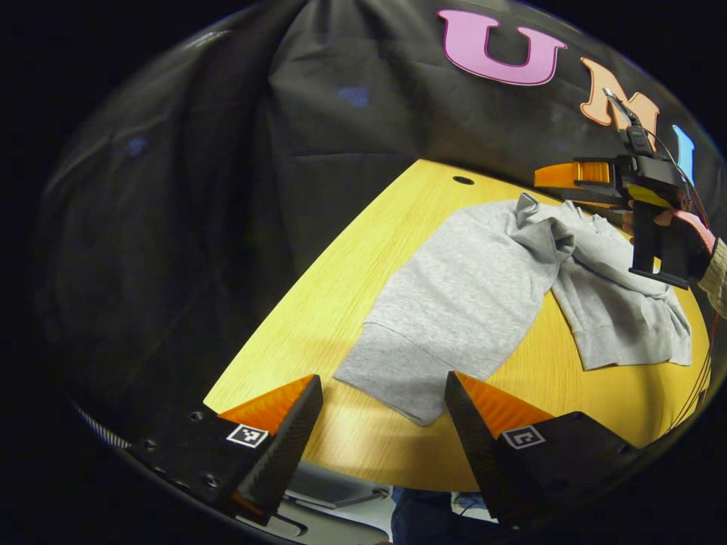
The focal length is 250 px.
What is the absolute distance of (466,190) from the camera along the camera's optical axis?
1.482 feet

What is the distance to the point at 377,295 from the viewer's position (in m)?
0.23

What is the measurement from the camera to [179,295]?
354 millimetres

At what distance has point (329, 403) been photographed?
145 millimetres

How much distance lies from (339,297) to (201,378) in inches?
18.78

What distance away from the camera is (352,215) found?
2.254ft

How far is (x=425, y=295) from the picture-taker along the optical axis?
0.23 metres

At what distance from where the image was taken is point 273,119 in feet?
1.50

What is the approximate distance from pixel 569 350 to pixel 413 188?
39.9cm

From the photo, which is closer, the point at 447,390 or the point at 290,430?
the point at 290,430

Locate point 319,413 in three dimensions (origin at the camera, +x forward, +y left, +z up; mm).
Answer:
(127, 30, -100)

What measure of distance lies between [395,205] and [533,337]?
294mm

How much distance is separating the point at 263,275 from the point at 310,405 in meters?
0.58

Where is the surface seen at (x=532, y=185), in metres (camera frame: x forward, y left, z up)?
(0.499, -0.451, 0.277)

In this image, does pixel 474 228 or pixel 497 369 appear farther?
pixel 474 228

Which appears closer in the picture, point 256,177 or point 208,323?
point 208,323

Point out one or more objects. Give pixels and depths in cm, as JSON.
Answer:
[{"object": "garment", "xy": [463, 296], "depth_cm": 22.7}, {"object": "table", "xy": [357, 250], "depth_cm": 28.1}]

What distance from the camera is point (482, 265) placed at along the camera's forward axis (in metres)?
0.27
